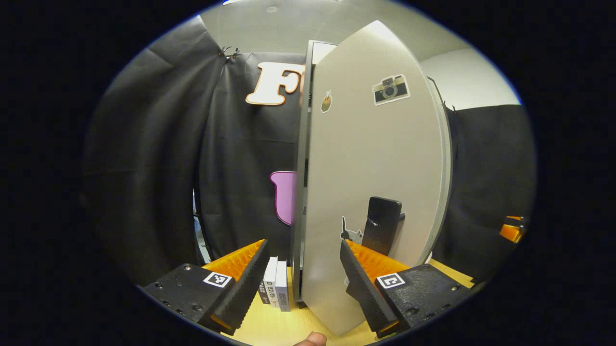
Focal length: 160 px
depth of the surface at column 287, row 98
A. 18.6 cm B. 57.4 cm C. 32.7 cm
B
the depth at the surface at column 257, row 269?
A. 29.4 cm B. 20.2 cm C. 13.9 cm D. 9.5 cm
D
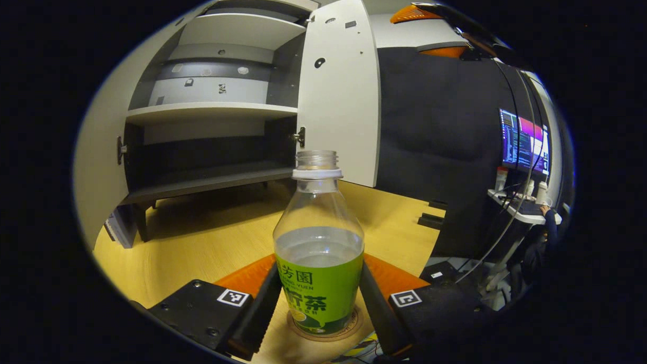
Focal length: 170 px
depth of the surface at column 244, row 277
A. 0.9 cm B. 4.1 cm C. 1.9 cm D. 8.8 cm
D
the depth at the surface at column 400, row 150?
A. 59.2 cm B. 100.3 cm C. 287.5 cm D. 169.8 cm
B
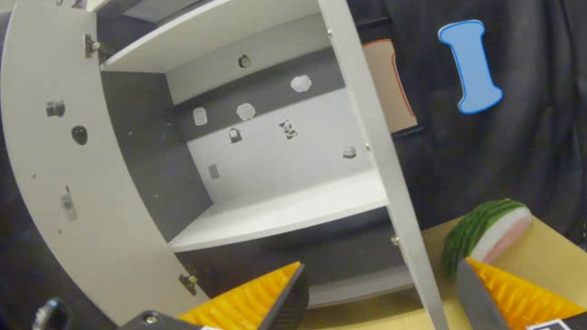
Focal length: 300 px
depth of the surface at column 579, row 33
A. 121.6 cm B. 78.0 cm C. 50.0 cm
C
the depth at the surface at column 212, row 329?
A. 27.8 cm B. 50.7 cm C. 15.3 cm D. 8.4 cm
D
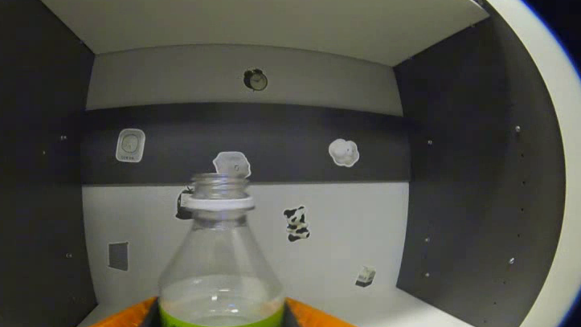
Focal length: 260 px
depth of the surface at column 315, row 290
A. 11.9 cm B. 19.3 cm C. 31.1 cm
C
the depth at the surface at column 25, row 243?
A. 6.8 cm B. 11.6 cm
B
